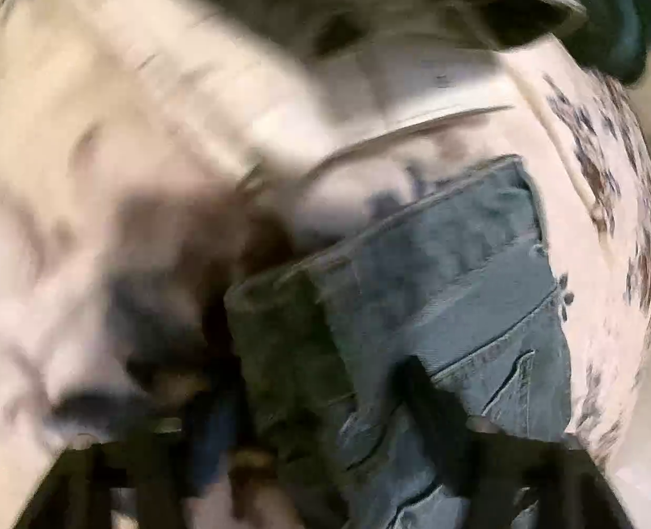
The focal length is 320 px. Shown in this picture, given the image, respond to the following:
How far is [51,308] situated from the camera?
0.307ft

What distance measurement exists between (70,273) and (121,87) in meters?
0.084

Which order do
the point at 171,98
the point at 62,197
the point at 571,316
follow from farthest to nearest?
the point at 571,316, the point at 171,98, the point at 62,197

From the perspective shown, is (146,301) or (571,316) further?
(571,316)

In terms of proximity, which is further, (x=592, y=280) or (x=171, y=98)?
(x=592, y=280)

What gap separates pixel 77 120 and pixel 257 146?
0.084 meters

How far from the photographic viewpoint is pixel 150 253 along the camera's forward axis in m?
0.114

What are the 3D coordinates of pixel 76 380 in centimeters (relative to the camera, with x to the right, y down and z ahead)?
(-10.0, 4.5, 9.6)

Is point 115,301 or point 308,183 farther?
point 308,183

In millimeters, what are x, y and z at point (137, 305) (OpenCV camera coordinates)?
(-73, 15, 111)

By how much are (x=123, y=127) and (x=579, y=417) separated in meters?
0.574

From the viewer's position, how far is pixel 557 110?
0.313 metres

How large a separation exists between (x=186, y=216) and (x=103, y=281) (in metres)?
0.043

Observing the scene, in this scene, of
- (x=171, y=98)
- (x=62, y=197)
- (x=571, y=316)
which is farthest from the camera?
(x=571, y=316)

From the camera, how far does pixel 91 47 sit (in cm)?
9.8

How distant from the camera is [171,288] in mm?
117

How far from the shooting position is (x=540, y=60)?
12.38 inches

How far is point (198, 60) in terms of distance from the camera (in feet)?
0.366

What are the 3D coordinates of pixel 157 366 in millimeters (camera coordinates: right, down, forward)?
(-67, 40, 112)

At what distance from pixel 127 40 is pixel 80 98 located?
3.6 cm

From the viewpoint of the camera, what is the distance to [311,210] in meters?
0.136

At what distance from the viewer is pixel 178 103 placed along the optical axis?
0.119m
